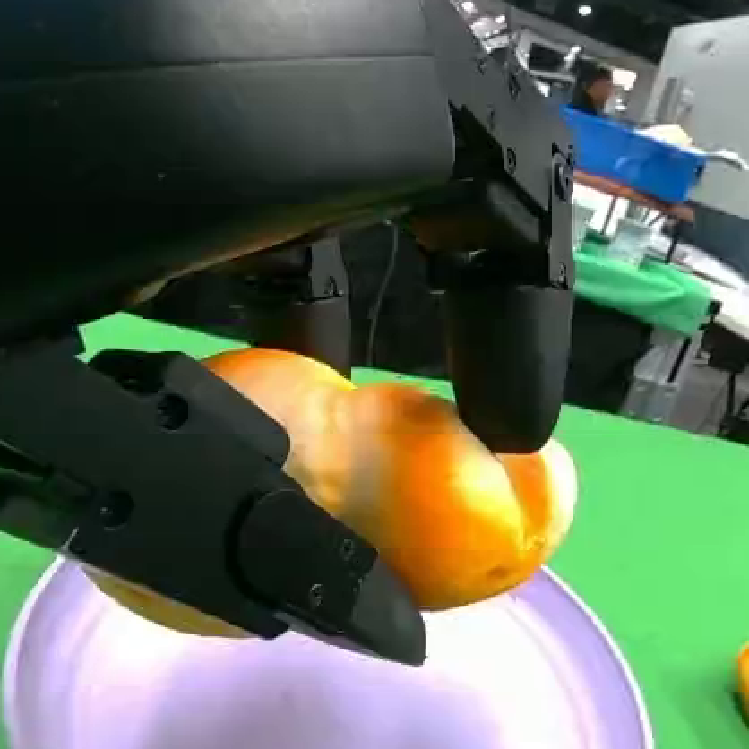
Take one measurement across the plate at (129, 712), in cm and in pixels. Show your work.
Physical size ≈ 19.0 cm
Edges: (4, 683), (635, 683)
Apparent size = 635 - 4 = 631 px
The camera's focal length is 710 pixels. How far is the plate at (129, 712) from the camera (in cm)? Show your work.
Distance from the camera = focal length * physical size / apparent size = 710 * 19.0 / 631 = 21.4 cm
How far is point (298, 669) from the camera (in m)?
0.236
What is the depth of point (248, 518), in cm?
9.4
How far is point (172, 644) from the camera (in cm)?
22.8
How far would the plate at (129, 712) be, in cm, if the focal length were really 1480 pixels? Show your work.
Distance from the camera = focal length * physical size / apparent size = 1480 * 19.0 / 631 = 44.6 cm
